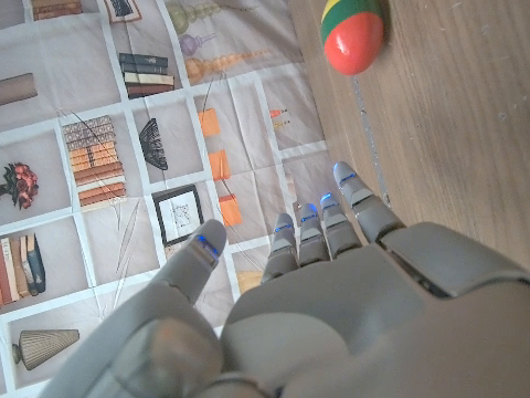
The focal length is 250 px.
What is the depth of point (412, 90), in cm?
21.3
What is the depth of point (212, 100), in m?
0.56
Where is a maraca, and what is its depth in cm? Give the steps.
Position in the image: (352, 31)
Edge pixels: (321, 37), (383, 37)
Apparent span = 383 - 321 = 62 px
True span ~ 5.4 cm
Distance = focal length * true span / apparent span = 250 * 5.4 / 62 = 21.8 cm
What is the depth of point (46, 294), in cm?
52.5
